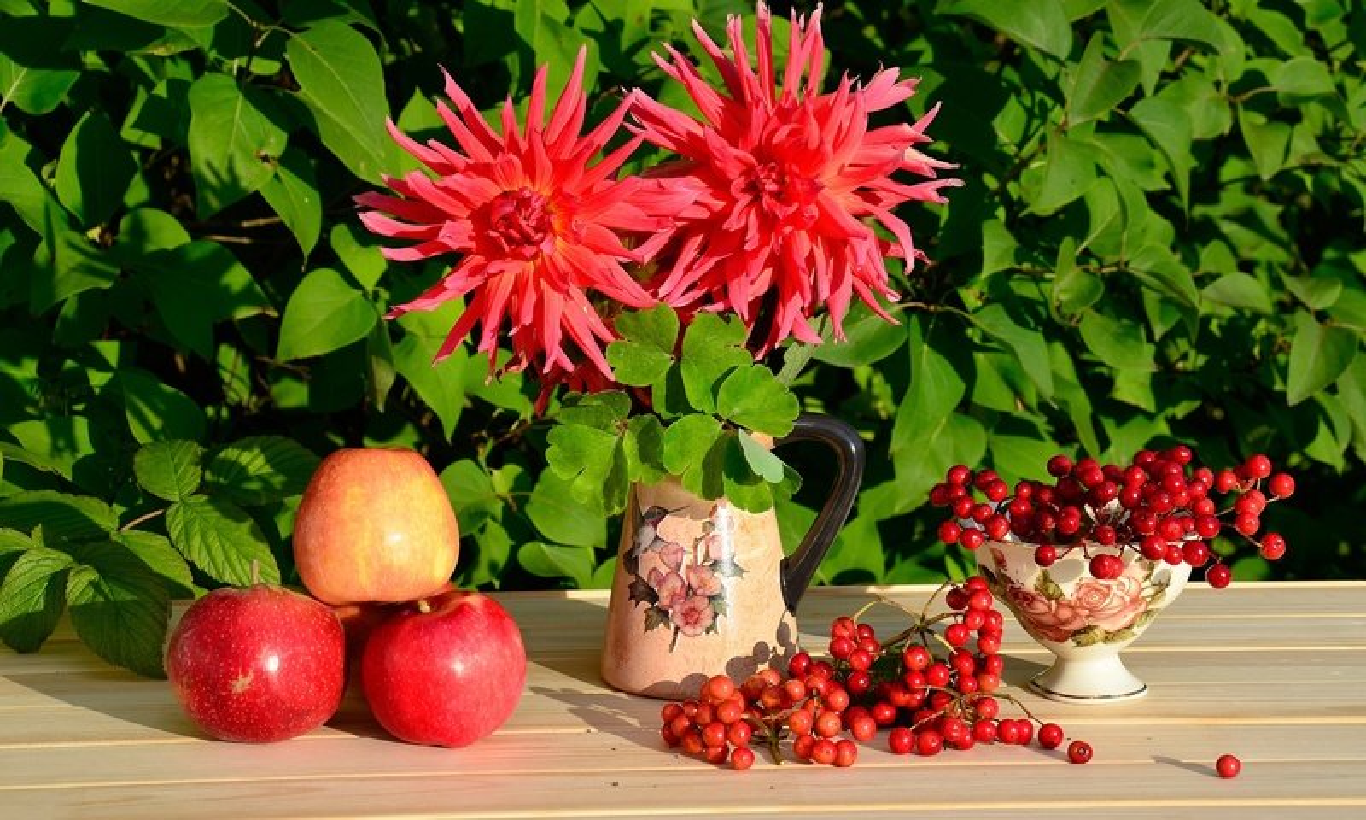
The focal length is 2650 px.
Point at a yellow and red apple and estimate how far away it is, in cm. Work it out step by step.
Location: (374, 528)
Opposite edges: (294, 545), (455, 513)
Span in pixels = √((455 - 294)² + (545 - 513)²) = 164 px
True span ≈ 7.1 cm
Distance = focal length × true span / span in pixels = 2650 × 7.1 / 164 = 114.7 cm
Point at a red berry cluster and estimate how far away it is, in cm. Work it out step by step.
Location: (869, 694)
Opposite edges: (661, 732), (999, 673)
Span in pixels = √((999 - 661)² + (732 - 673)²) = 343 px
True span ≈ 14.5 cm
Distance = focal length × true span / span in pixels = 2650 × 14.5 / 343 = 112.0 cm
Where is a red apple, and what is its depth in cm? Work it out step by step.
Location: (256, 663)
Opposite edges: (166, 660), (344, 667)
Span in pixels = √((344 - 166)² + (667 - 660)²) = 178 px
True span ≈ 7.4 cm
Distance = focal length × true span / span in pixels = 2650 × 7.4 / 178 = 110.2 cm
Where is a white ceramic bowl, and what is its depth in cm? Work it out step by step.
Location: (1081, 614)
Opposite edges: (977, 557), (1146, 685)
Span in pixels = √((1146 - 977)² + (685 - 557)²) = 212 px
True span ≈ 9.3 cm
Distance = focal length × true span / span in pixels = 2650 × 9.3 / 212 = 116.3 cm
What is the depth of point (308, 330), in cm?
140.6
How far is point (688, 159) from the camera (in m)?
1.11
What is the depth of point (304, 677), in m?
1.11
